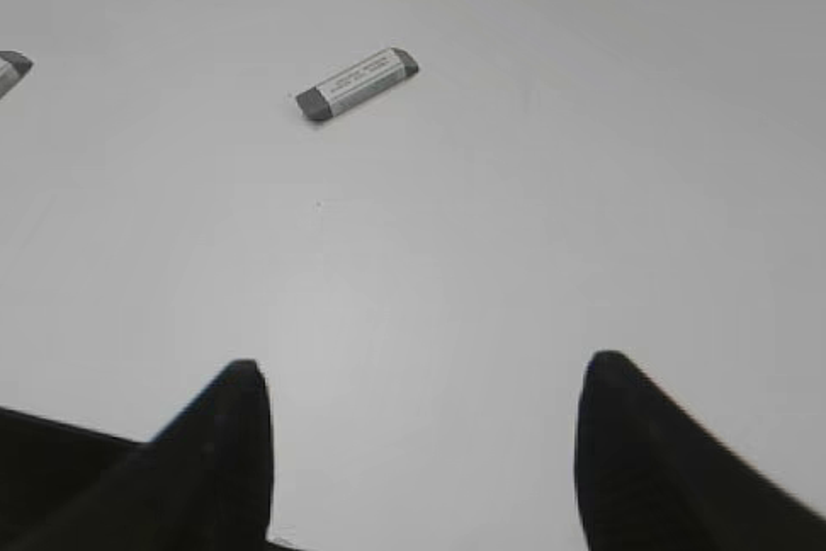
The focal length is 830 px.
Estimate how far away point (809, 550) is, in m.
0.073
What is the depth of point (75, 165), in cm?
40.7
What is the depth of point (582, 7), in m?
0.440
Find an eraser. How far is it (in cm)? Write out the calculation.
Position in the image: (388, 67)
Endpoints: (304, 112), (410, 56)
Apparent size = √((410 − 304)² + (112 − 56)²) = 120 px
Actual size ≈ 6.0 cm
Depth = focal length × actual size / apparent size = 830 × 6.0 / 120 = 41.5 cm
